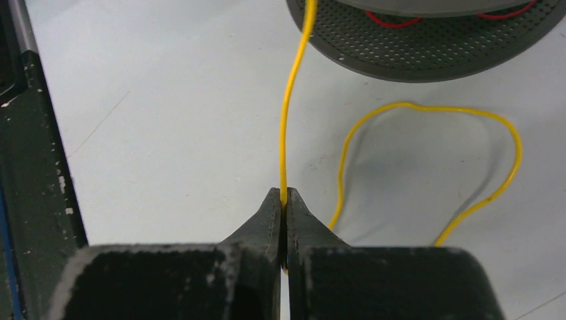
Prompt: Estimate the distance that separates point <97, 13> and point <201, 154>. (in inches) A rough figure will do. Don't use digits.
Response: seven inches

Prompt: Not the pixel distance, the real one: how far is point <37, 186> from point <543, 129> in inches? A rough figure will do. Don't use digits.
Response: fourteen inches

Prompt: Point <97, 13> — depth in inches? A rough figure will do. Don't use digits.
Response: eleven inches

